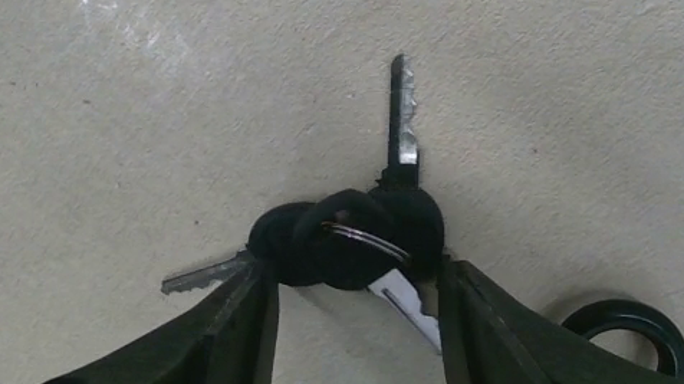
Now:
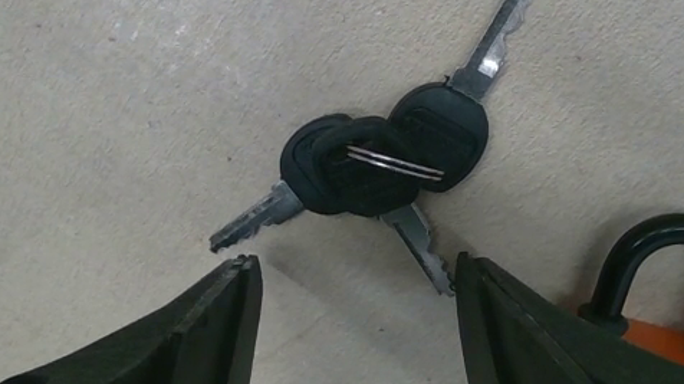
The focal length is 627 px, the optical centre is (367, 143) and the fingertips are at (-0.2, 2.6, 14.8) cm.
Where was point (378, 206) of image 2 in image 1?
[348, 280]
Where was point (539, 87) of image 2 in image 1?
[497, 174]
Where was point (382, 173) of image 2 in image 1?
[356, 247]
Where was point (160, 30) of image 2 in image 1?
[135, 97]
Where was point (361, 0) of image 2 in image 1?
[332, 83]
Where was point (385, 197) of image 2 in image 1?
[355, 272]
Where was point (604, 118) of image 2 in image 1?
[556, 206]
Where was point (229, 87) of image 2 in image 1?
[199, 154]
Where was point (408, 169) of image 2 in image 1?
[380, 244]
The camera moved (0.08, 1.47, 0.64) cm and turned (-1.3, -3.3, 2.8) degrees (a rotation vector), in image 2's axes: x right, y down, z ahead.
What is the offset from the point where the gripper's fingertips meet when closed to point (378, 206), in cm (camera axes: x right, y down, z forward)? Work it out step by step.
Same point in image 1: (348, 280)
Lens distortion: small
Corrected for the turn = (348, 280) rotated by (1.3, 3.3, -2.8) degrees = (390, 265)
Parallax in y = 265 - 206 = 59 px
Pixels from centre = 265 - 143 = 122 px
Depth = (focal length * move down - pixels from centre * move ahead) / parallax = (627 * 1.47 - 122 * 0.64) / 59 = (921.69 - 78.08) / 59 = 843.61 / 59 = 14.3 cm
Right of the camera = (x - centre x) * depth / focal length = (378 - 367) * 14.3 / 627 = 0.3 cm
Down from the camera = (y - centre y) * depth / focal length = (206 - 143) * 14.3 / 627 = 1.4 cm
Offset = (right, down, depth) - fingertips = (0.3, 1.4, 14.3) - (-0.2, 2.6, 14.8) = (0.5, -1.2, -0.5) cm
If I closed now, would that point be between the fingertips? maybe
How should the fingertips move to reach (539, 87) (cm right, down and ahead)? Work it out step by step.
Same point in image 1: (497, 174)
Lens distortion: small
Corrected for the turn = (497, 174) rotated by (1.3, 3.3, -2.8) degrees = (536, 153)
Parallax in y = 153 - 87 = 66 px
Pixels from centre = 153 - 143 = 10 px
Depth = (focal length * move down - pixels from centre * move ahead) / parallax = (627 * 1.47 - 10 * 0.64) / 66 = (921.69 - 6.4) / 66 = 915.29 / 66 = 13.9 cm
Right of the camera = (x - centre x) * depth / focal length = (539 - 367) * 13.9 / 627 = 3.8 cm
Down from the camera = (y - centre y) * depth / focal length = (87 - 143) * 13.9 / 627 = -1.2 cm
Offset = (right, down, depth) - fingertips = (3.8, -1.2, 13.9) - (-0.2, 2.6, 14.8) = (4.0, -3.8, -0.9) cm
If I closed now, would that point be between the fingertips? no
